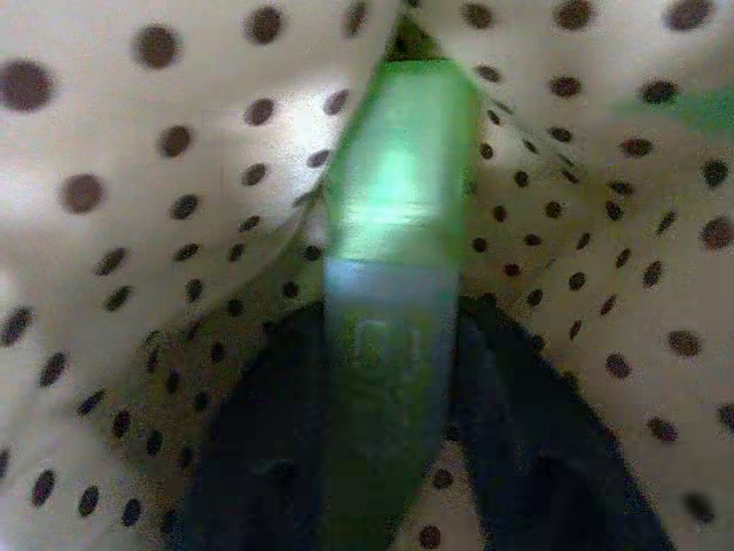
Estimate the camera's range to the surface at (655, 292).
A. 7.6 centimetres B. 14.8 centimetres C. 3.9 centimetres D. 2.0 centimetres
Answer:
A
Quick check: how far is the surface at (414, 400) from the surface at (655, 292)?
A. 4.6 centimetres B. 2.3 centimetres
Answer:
A
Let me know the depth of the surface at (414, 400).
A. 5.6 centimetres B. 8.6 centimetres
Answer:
B
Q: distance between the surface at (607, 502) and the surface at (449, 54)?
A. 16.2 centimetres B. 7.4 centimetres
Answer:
B
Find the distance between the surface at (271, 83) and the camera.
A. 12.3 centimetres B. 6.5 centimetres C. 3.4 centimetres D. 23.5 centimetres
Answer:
B
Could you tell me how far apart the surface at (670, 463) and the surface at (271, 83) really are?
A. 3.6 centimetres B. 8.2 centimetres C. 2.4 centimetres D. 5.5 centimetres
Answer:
B
